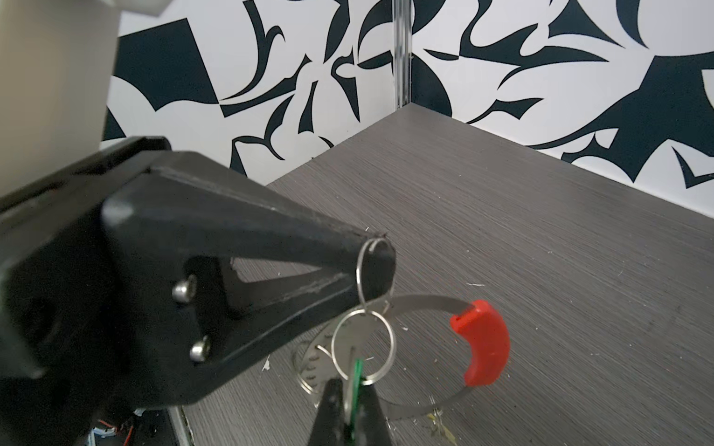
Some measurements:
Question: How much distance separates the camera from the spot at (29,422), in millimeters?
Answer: It's 60 millimeters away.

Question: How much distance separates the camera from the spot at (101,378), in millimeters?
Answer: It's 81 millimeters away.

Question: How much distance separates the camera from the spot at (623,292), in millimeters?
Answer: It's 411 millimeters away.

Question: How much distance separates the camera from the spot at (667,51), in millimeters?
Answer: It's 457 millimeters away.

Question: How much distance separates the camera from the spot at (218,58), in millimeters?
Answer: It's 550 millimeters away.

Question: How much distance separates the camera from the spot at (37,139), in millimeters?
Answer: It's 74 millimeters away.

